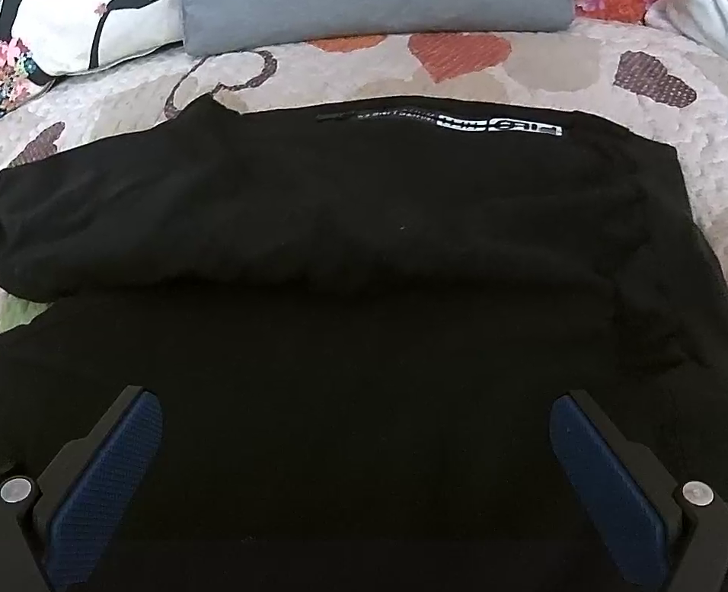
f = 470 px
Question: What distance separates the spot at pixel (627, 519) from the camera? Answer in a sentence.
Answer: I'd say 7.1 cm.

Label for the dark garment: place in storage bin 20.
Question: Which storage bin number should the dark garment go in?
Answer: It should go in storage bin 20.

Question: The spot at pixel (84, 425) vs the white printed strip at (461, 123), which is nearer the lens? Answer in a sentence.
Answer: Pretty sure it's the spot at pixel (84, 425).

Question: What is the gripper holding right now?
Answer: Nothing

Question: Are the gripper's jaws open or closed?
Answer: Open

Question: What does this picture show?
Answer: A black garment with a white printed strip near its top edge lies on a patterned bedspread, with two gripper fingers in the foreground and pillows behind.

